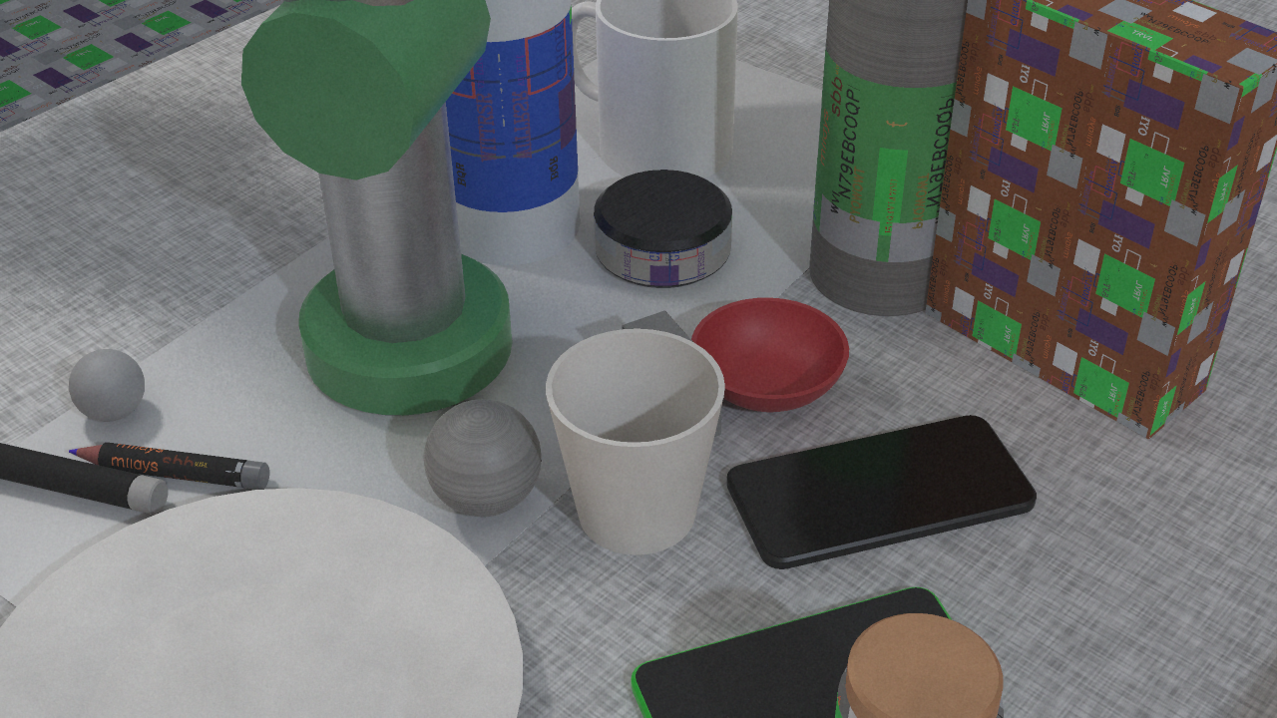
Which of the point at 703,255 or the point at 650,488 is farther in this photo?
the point at 703,255

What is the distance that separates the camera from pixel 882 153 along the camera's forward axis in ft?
2.858

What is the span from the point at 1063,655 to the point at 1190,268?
202 millimetres

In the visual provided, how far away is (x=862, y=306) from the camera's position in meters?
0.942

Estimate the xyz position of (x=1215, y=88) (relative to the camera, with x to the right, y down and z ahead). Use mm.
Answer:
(265, -124, 729)

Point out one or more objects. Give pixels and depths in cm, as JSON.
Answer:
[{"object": "phone", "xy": [878, 491], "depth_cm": 82.0}, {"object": "mug", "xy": [662, 83], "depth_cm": 100.2}]

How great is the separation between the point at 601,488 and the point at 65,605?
261 mm

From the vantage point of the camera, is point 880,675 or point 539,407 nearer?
point 880,675

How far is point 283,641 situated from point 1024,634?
352 millimetres

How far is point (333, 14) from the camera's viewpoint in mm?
732

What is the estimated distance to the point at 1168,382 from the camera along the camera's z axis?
0.837 m

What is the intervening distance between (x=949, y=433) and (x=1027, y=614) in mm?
122

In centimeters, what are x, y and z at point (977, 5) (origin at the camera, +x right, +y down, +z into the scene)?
(17.2, -18.0, 80.9)

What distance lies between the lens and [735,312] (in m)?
0.909

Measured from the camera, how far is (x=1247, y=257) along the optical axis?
38.75 inches

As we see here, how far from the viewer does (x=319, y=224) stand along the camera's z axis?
1.021m

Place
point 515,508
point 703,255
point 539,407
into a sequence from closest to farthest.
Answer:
point 515,508, point 539,407, point 703,255

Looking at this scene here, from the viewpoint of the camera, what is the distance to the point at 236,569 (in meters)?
0.784
